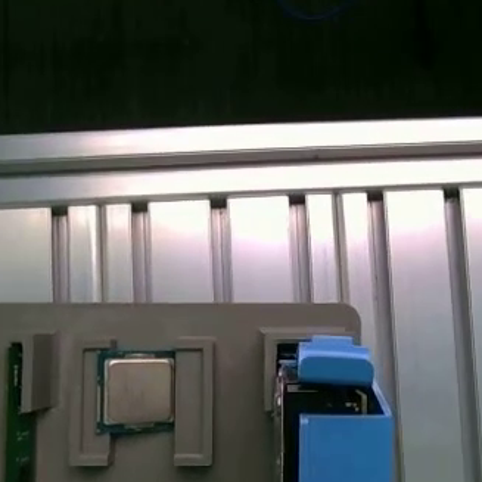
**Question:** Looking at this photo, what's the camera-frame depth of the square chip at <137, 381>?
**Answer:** Approx. 0.272 m.

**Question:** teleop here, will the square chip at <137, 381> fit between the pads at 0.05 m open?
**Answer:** Yes.

